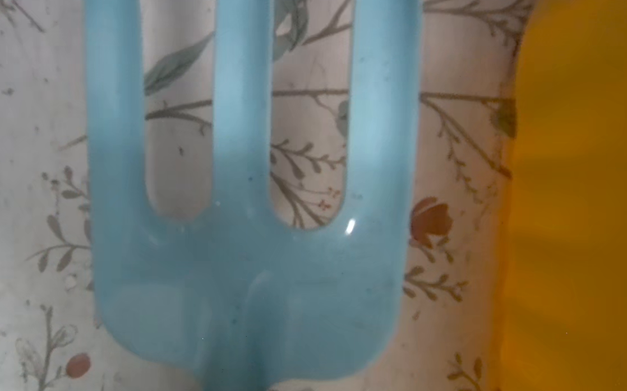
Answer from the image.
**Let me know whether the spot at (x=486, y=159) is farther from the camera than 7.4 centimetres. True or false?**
true

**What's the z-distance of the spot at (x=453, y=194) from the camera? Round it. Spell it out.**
eleven centimetres

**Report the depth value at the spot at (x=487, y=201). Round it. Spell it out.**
eleven centimetres

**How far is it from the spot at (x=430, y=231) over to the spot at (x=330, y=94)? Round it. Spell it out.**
four centimetres

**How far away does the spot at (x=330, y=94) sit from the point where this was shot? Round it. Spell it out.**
ten centimetres

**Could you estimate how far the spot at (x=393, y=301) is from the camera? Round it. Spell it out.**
eleven centimetres

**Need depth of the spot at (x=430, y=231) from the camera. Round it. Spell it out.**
eleven centimetres

